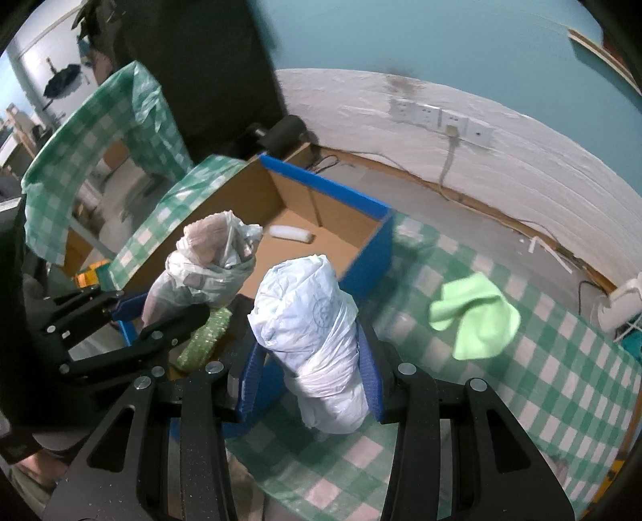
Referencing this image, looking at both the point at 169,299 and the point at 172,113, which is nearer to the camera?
the point at 169,299

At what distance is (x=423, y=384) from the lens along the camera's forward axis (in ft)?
0.21

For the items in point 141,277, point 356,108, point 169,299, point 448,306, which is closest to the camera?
point 169,299

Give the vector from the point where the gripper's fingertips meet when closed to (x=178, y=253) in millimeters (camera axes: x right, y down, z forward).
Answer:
(-91, -41, 21)

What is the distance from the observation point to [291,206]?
403 mm

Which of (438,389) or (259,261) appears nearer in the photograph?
(438,389)

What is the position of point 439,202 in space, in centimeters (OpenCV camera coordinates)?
(46.1, -20.7, 79.3)

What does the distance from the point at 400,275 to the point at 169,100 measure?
2.599 ft

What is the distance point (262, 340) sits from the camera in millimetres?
94

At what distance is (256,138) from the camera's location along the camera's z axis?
2.921ft

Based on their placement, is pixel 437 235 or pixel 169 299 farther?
pixel 437 235

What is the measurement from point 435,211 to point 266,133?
0.70 metres

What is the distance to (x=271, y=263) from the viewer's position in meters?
0.37

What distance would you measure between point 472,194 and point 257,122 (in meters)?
0.87

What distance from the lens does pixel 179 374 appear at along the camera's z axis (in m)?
0.27

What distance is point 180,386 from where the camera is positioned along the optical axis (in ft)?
0.22

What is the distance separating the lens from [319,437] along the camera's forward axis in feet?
0.71

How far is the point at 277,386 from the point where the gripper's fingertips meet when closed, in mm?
141

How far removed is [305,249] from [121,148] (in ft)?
8.79

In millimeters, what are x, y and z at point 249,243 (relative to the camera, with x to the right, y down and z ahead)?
(-41, -11, 163)

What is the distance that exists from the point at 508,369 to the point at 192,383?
13.20 inches

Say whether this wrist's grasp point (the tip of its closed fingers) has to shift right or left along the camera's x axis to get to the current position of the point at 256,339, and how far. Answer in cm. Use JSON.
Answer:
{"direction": "left", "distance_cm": 2.3}

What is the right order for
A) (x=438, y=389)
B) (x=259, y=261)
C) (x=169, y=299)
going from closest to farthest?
(x=438, y=389) < (x=169, y=299) < (x=259, y=261)

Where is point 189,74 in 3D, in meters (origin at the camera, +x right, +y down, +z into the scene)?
(-0.385, -0.584, 0.547)

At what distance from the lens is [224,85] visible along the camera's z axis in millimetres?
669

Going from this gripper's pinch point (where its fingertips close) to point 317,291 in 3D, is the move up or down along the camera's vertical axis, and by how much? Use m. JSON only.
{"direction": "up", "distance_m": 0.024}

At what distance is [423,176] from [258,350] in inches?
35.90
